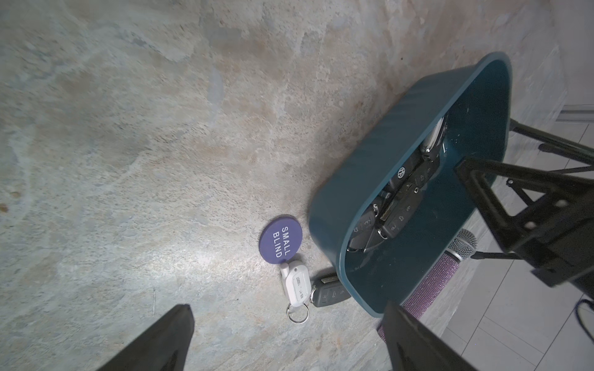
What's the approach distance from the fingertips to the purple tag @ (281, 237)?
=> 9.9cm.
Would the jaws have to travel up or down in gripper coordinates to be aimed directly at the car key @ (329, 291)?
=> Down.
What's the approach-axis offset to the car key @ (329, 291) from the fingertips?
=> 10.8cm.
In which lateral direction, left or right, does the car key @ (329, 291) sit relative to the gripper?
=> Right.
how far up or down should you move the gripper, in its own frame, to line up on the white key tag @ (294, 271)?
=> 7.4cm down.
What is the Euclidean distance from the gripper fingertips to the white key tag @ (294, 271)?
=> 12.0cm.
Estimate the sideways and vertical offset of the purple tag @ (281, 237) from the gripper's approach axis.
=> 0.8cm left, 3.8cm down.
